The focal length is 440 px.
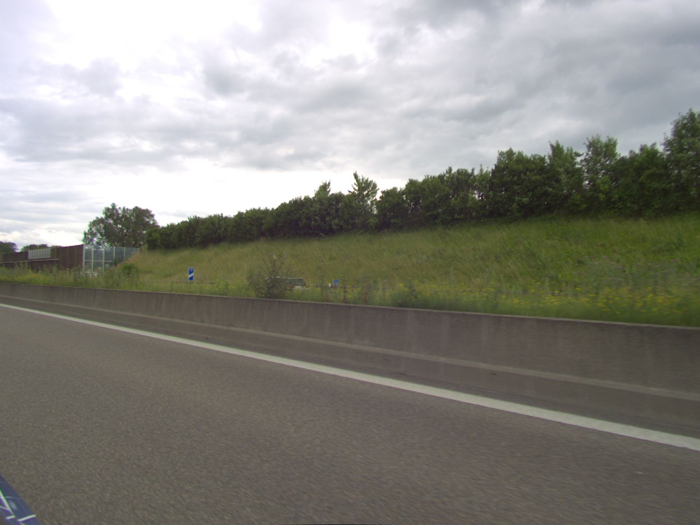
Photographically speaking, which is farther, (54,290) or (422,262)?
(422,262)

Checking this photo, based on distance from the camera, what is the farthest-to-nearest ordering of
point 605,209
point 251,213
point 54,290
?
point 251,213
point 605,209
point 54,290

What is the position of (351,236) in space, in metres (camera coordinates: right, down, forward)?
(0.16, -2.96, 52.08)

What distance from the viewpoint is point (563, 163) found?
3907 cm

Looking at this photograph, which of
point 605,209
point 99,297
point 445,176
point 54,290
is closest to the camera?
point 99,297

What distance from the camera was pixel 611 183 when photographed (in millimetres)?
35287

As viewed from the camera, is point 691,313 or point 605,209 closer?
point 691,313

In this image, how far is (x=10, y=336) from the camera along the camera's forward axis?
965 cm

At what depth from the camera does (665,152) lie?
113ft

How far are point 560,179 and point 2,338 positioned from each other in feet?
133

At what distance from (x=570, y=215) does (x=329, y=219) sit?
27488 mm

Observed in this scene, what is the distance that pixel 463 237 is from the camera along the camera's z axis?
1610 inches

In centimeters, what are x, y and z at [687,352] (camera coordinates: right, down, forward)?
(322, 84, 426)

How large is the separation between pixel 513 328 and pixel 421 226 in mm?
42685

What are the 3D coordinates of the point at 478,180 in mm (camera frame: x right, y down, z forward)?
(12746, -7981, 43798)

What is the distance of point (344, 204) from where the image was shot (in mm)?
54070

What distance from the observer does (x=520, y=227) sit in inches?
1539

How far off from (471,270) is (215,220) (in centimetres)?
5020

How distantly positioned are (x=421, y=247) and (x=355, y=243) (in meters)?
10.5

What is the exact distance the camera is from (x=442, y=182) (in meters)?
46.7

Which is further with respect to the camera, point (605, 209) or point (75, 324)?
point (605, 209)

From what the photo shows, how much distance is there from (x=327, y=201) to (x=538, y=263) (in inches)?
1168

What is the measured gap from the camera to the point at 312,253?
51.3 meters
